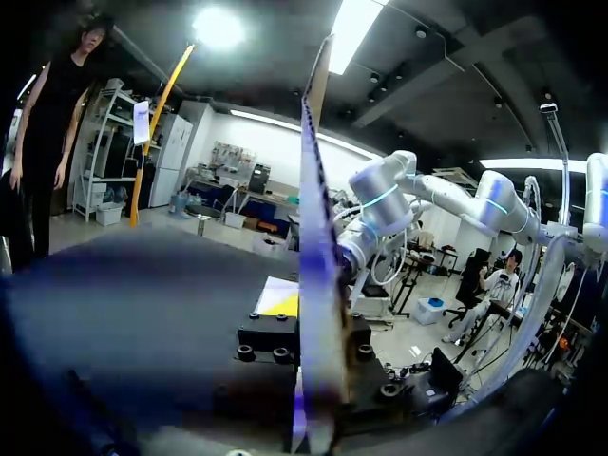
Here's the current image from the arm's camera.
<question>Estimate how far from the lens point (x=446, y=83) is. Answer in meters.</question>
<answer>1.865 m.</answer>
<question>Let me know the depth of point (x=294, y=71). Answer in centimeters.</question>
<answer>296.0 cm.</answer>
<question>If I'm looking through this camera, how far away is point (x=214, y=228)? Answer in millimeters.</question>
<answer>3406 mm.</answer>
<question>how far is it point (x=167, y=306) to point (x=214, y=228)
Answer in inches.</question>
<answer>135.8 in.</answer>
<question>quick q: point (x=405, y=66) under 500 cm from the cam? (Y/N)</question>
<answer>Y.</answer>
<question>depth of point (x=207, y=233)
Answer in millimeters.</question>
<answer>3045 mm.</answer>
